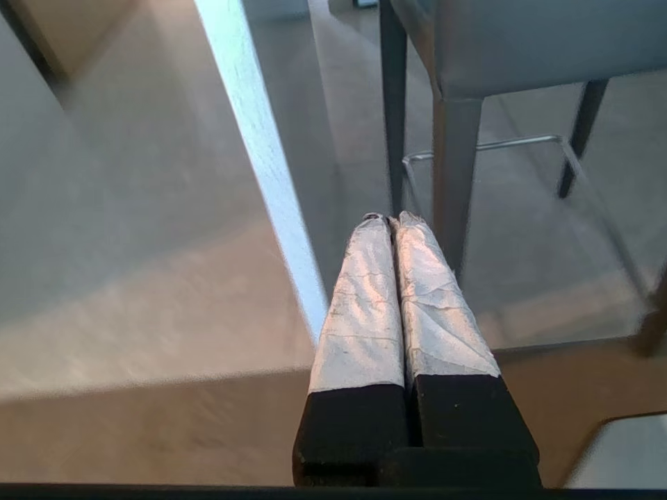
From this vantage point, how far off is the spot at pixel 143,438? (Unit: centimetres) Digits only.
77.9
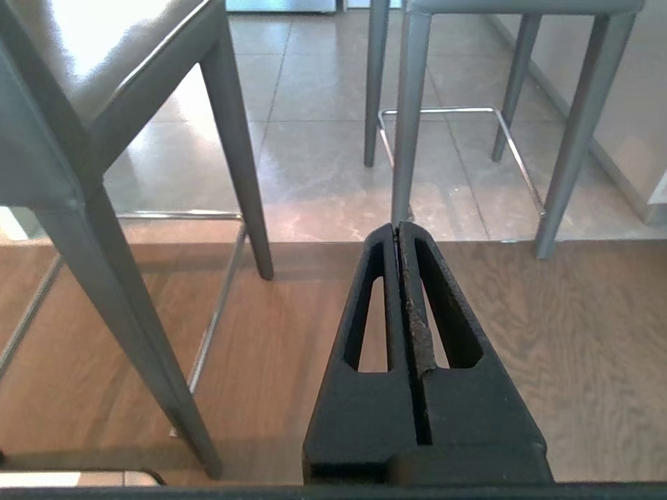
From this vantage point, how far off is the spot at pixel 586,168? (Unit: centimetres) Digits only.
126.2
